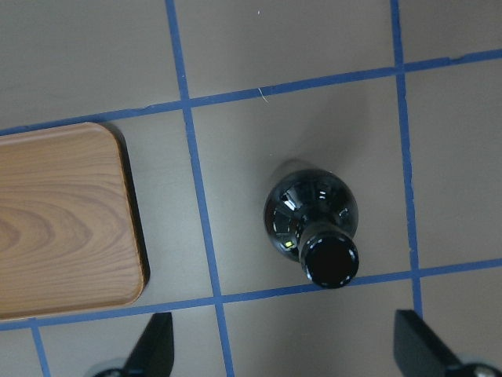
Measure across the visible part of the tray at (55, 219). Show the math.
Real size: about 22.1 cm
Edge pixels: (54, 128), (76, 311)
Size in pixels = sqrt((76 - 54)^2 + (311 - 128)^2) = 184 px
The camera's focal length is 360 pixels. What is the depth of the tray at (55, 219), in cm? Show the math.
Depth = focal length * real size / size in pixels = 360 * 22.1 / 184 = 43.2 cm
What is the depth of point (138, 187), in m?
0.418
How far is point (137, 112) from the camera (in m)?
0.405
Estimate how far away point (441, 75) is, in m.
0.393
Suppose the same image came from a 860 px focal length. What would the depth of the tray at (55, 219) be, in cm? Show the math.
Depth = focal length * real size / size in pixels = 860 * 22.1 / 184 = 103.3 cm
